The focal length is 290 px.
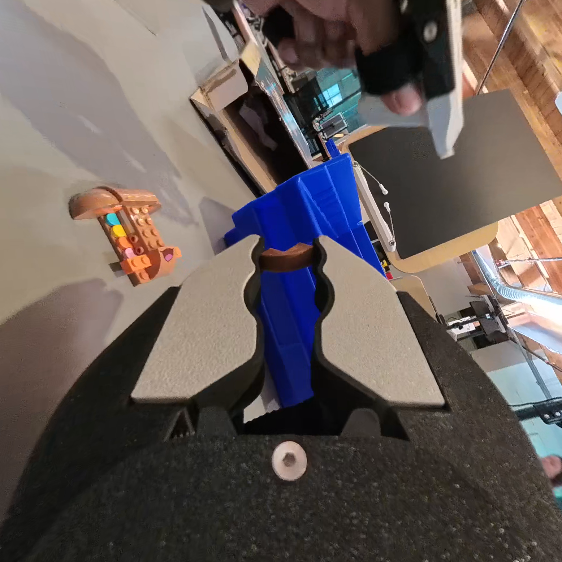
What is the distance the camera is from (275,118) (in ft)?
2.001

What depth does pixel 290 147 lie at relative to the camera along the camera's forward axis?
623mm

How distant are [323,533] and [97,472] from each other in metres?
0.040

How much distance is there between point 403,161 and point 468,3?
17.731 ft

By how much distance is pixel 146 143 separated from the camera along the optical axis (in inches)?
10.00

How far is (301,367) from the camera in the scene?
0.260 metres

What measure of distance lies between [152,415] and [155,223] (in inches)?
7.59

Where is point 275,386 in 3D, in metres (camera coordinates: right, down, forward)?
(-0.004, 0.100, 0.290)

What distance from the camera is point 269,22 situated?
0.171 metres

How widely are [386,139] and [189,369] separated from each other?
69.5 cm

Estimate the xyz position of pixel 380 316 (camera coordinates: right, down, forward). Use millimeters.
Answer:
(29, 10, 85)

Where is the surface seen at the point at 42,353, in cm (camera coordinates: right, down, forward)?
(-10.4, 3.1, 13.3)

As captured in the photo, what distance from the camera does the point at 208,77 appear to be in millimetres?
478

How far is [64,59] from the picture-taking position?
0.671ft

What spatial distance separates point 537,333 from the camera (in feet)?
15.311

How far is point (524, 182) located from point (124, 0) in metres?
0.795

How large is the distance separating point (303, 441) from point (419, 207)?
65.6cm

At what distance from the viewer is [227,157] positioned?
412 millimetres
